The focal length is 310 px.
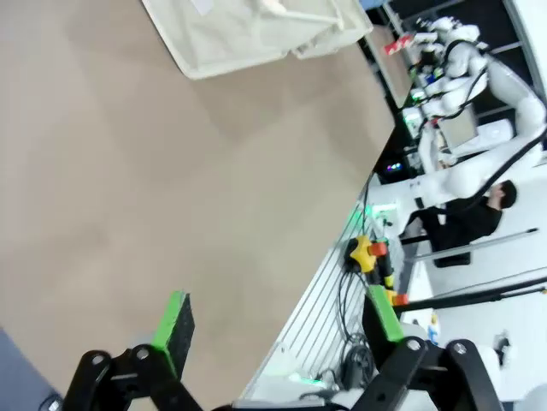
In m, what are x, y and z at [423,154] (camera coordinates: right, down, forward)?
(1.059, -0.392, 1.989)

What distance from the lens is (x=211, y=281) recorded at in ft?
1.030

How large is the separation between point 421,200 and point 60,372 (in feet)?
3.393

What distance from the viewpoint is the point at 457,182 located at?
2.690ft

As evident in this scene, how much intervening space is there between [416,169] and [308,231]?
7.836 ft

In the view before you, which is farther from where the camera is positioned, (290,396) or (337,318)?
(337,318)

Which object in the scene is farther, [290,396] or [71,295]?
[290,396]

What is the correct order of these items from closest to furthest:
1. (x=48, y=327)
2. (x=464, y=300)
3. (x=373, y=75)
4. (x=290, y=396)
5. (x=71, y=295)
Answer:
1. (x=48, y=327)
2. (x=71, y=295)
3. (x=290, y=396)
4. (x=464, y=300)
5. (x=373, y=75)

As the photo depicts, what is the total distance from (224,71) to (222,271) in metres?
0.267

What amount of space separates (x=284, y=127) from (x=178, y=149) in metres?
0.213

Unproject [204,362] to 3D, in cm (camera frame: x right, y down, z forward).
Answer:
(-6.9, 15.3, 28.2)

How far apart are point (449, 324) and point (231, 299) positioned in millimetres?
2215

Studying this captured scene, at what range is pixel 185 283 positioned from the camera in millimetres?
290

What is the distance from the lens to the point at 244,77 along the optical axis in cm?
43.2

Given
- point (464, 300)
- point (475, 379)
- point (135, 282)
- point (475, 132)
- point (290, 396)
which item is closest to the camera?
point (475, 379)

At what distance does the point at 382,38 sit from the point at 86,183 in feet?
8.217

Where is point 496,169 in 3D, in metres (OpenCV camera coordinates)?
(0.681, -0.123, 0.771)

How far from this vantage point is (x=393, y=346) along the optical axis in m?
0.096

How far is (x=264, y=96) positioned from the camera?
0.462 metres

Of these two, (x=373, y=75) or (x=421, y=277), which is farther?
(x=421, y=277)

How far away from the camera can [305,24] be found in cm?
36.5

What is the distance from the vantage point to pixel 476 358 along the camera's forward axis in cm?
8.0

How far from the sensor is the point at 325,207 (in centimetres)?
52.2
